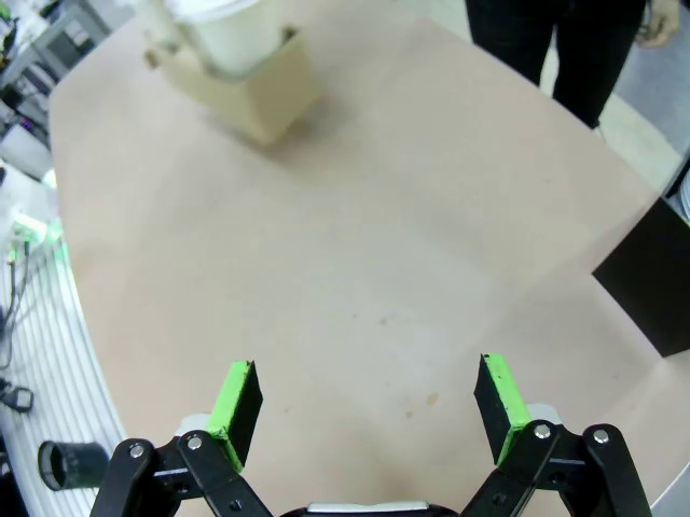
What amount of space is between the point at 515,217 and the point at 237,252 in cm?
27.7

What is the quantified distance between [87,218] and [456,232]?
49.1cm

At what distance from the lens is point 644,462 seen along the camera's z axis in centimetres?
23.8

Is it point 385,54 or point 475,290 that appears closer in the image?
point 475,290

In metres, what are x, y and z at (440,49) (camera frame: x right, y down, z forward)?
(0.120, -0.275, 0.433)

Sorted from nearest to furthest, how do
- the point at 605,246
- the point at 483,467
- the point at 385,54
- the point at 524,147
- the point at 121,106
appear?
1. the point at 483,467
2. the point at 605,246
3. the point at 524,147
4. the point at 385,54
5. the point at 121,106

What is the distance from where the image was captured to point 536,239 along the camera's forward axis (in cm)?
32.9

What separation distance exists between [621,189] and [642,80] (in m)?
1.74

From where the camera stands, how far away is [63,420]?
1.792 ft

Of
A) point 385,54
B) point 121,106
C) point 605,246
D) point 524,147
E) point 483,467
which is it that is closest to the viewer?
point 483,467

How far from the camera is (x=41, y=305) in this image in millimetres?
640

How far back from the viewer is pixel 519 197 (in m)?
0.35

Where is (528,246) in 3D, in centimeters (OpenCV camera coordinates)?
(16.6, -1.9, 32.9)

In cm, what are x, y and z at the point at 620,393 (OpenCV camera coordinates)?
(23.6, 10.9, 26.6)

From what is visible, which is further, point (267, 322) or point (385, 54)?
point (385, 54)

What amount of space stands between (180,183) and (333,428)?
33.6 cm

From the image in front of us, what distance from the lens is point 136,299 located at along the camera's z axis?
15.99 inches

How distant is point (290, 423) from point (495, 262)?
0.23 meters

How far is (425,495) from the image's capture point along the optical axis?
0.913 ft

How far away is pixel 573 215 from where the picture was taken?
1.076 ft

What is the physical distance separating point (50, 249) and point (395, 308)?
2.511ft

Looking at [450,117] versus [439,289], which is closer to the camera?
[439,289]

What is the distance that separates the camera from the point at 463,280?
33.3 cm
